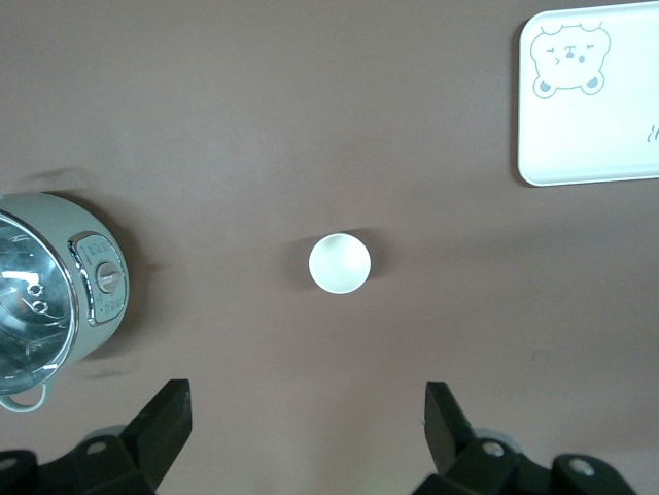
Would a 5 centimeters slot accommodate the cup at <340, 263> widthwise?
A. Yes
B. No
B

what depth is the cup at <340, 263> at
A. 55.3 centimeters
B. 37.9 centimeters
A

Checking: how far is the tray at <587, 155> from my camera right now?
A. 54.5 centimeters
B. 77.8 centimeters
A

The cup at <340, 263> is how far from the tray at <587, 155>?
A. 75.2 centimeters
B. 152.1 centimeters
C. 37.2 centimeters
C

